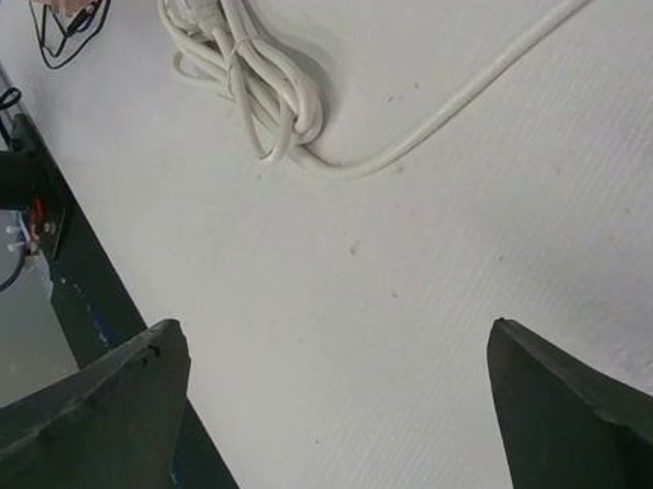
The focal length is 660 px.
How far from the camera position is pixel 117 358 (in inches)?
4.66

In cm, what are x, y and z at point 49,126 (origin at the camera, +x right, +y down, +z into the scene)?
(-28.4, -12.1, 67.9)

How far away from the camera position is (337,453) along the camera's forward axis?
34.3cm

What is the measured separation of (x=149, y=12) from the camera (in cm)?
50.9

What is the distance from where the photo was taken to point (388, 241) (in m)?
0.316

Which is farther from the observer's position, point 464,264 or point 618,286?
point 464,264

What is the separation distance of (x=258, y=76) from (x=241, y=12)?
4.7 centimetres

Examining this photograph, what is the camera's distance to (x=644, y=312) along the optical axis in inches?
8.80

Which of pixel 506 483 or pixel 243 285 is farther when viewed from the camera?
pixel 243 285

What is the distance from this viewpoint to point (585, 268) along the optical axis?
0.786ft

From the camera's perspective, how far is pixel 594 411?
89 millimetres

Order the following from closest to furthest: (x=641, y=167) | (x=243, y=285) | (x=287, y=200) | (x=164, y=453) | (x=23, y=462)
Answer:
(x=23, y=462)
(x=164, y=453)
(x=641, y=167)
(x=287, y=200)
(x=243, y=285)

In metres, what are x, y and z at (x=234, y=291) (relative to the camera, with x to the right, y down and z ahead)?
(-0.058, 0.030, 0.416)

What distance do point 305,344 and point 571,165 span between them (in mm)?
180

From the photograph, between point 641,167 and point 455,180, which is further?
point 455,180

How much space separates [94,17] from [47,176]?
0.573 ft

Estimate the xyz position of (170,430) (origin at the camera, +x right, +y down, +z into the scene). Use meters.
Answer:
(-0.033, 0.039, 0.137)

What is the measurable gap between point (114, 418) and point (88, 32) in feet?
1.864

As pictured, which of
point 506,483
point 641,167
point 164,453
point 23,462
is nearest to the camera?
point 23,462

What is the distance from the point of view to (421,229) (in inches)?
11.79

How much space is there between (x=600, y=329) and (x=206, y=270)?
27.4cm

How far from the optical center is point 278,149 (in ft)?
1.128

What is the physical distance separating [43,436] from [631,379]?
8.03 inches
